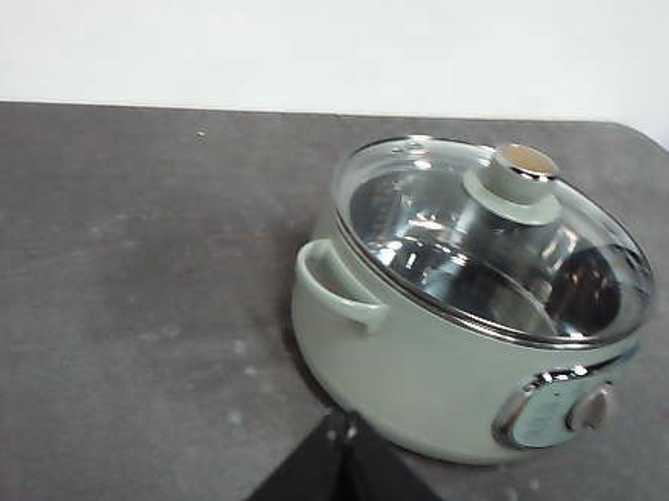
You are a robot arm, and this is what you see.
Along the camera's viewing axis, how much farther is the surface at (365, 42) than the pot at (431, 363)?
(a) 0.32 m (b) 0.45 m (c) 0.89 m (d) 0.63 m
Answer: b
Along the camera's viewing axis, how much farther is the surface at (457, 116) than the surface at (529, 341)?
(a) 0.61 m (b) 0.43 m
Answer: a
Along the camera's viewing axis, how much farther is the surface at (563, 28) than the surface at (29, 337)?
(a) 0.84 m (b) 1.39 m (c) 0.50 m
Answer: c
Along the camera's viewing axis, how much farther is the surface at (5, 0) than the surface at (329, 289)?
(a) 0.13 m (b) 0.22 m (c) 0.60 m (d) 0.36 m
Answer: b
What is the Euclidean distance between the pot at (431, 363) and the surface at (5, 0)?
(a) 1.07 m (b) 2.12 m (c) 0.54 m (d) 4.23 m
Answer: c
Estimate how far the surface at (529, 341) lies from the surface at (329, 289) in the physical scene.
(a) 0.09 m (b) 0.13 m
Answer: b
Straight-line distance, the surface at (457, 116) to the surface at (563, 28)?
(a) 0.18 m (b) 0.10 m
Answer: a
